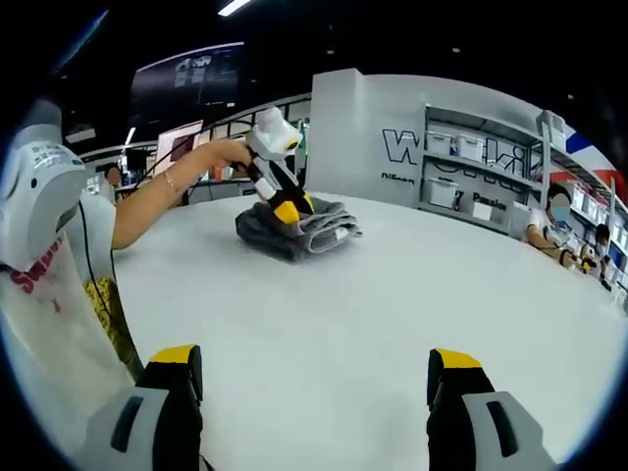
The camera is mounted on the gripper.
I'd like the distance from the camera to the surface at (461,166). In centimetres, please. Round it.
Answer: 188 centimetres
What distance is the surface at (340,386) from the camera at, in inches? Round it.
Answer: 5 inches
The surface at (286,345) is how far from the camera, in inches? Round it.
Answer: 6 inches
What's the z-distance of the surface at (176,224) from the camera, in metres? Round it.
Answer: 0.50 metres
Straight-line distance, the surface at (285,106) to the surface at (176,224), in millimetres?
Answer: 4056 millimetres
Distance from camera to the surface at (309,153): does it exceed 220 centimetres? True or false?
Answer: True
